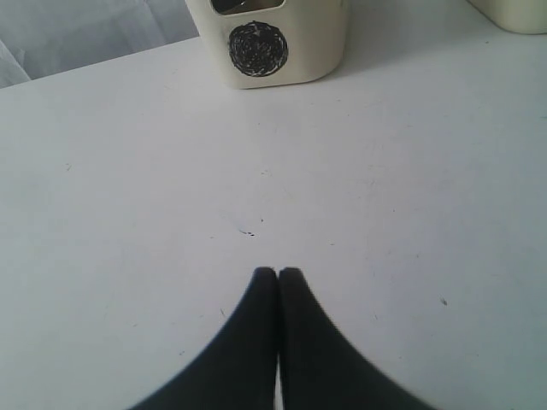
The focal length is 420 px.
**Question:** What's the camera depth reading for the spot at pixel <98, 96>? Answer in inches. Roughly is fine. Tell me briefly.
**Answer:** The distance from the camera to the spot at pixel <98, 96> is 24 inches.

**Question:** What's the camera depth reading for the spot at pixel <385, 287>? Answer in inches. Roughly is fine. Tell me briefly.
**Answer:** The distance from the camera to the spot at pixel <385, 287> is 10 inches.

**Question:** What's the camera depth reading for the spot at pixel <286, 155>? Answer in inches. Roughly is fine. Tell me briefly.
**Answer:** The distance from the camera to the spot at pixel <286, 155> is 15 inches.

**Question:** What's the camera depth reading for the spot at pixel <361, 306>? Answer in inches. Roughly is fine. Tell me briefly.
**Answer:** The distance from the camera to the spot at pixel <361, 306> is 10 inches.

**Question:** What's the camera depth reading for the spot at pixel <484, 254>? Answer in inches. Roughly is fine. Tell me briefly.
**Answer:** The distance from the camera to the spot at pixel <484, 254> is 10 inches.

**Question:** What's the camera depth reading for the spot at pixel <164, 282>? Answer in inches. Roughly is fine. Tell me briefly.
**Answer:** The distance from the camera to the spot at pixel <164, 282> is 12 inches.

